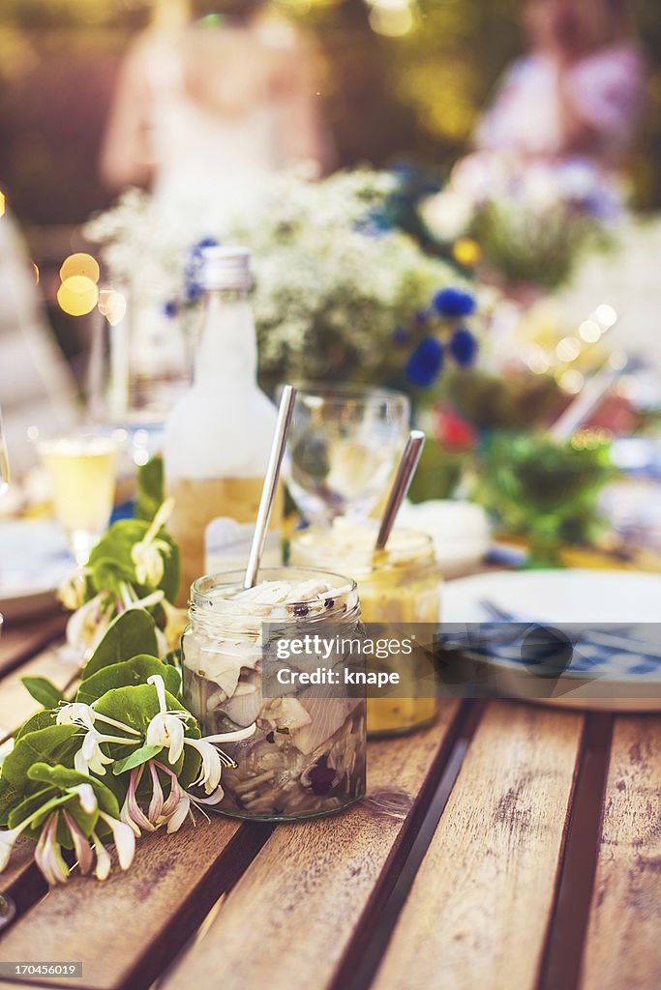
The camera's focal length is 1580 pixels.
- Width across the glass jar near [288, 724], please. [cm]
- 8.5 cm.
- What's the real length of the clear glass bottle near [220, 419], longest dimension (cm)?
- 21.6 cm.
- How long is the glass jar near [288, 724], measured along its longest visible side (cm)?
- 12.5 cm.
- From the camera, how far is the glass jar near [288, 724] (cm)?
- 76.7 cm.
- What depth would a depth sensor at the camera report for the metal spoon near [271, 484] (cm)?
- 81.6 cm.
- I want to know how far the clear glass bottle near [220, 419] is from the camera. [cm]
- 95.0 cm.
